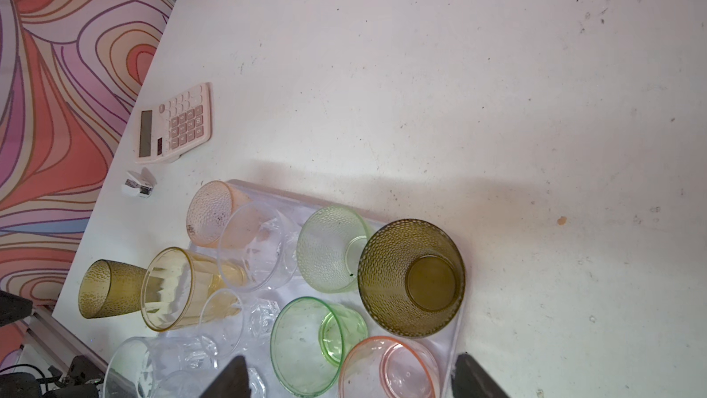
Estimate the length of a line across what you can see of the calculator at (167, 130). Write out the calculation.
Real span ≈ 14.8 cm
Endpoints: (138, 145), (211, 110)
Span in the image = sqrt((211 - 138)^2 + (145 - 110)^2) = 81 px
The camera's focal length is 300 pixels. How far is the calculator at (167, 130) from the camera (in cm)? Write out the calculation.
Depth = focal length * real span / span in the image = 300 * 14.8 / 81 = 54.8 cm
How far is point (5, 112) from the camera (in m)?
0.536
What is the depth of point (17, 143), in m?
0.553
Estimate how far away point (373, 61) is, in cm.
40.1
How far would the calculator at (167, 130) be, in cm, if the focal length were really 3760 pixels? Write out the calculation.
Depth = focal length * real span / span in the image = 3760 * 14.8 / 81 = 687.0 cm
